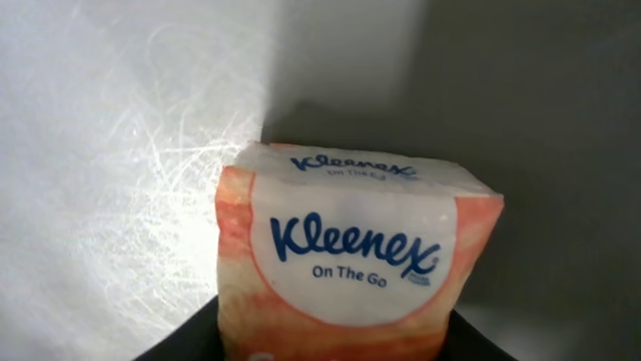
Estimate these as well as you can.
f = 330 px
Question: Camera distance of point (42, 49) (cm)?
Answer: about 7.6 centimeters

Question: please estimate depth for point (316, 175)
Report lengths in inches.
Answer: about 2.4 inches

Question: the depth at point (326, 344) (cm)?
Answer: about 6.2 centimeters

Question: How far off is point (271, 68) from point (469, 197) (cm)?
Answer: about 5.2 centimeters

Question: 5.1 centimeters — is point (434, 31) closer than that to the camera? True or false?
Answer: false

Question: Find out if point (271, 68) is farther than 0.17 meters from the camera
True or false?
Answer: false

